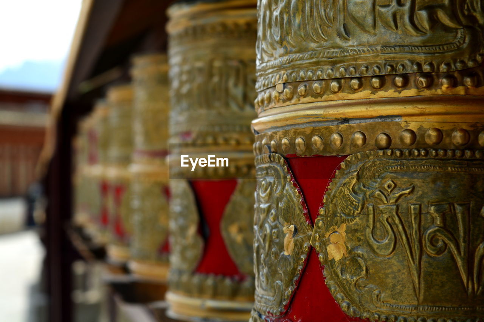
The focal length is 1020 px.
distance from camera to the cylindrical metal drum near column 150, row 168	261 cm
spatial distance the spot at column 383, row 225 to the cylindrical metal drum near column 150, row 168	138 cm
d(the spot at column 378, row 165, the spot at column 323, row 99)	11 cm
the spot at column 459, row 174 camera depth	128 cm
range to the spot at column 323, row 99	133 cm
